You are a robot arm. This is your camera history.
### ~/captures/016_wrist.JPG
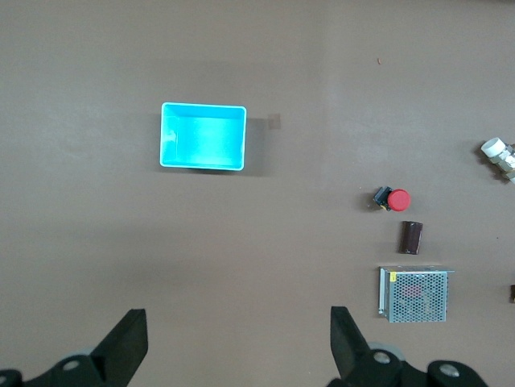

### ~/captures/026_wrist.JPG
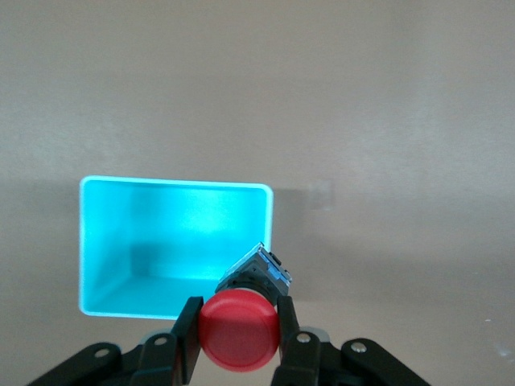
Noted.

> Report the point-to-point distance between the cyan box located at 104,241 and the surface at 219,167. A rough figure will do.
12 cm
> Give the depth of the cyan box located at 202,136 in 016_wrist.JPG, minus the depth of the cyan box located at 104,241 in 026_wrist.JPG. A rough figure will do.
34 cm
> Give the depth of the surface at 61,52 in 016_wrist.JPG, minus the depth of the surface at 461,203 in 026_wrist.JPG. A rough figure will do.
29 cm
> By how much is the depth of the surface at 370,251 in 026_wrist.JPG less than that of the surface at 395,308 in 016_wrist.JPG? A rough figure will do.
29 cm
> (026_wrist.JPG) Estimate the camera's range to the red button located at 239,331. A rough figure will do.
13 cm
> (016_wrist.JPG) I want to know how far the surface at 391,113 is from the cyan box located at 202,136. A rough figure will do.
36 cm
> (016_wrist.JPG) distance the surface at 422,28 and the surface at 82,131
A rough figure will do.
68 cm
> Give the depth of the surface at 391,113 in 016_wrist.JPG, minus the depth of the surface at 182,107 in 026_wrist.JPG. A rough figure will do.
30 cm
